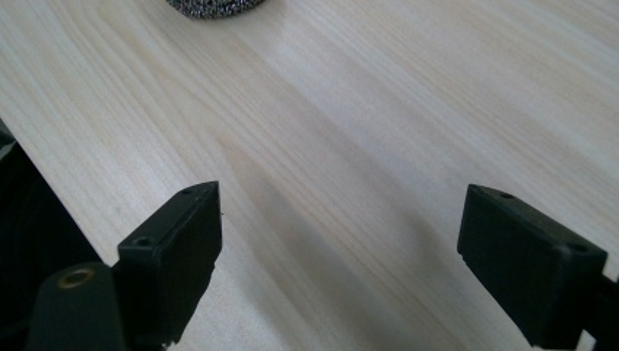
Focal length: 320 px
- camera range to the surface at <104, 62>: 15.1 cm
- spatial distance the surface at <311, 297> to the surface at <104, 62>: 14.5 cm
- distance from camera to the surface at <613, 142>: 12.4 cm
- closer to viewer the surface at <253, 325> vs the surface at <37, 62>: the surface at <253, 325>
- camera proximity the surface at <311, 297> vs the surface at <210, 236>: the surface at <210, 236>
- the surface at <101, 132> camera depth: 14.3 cm
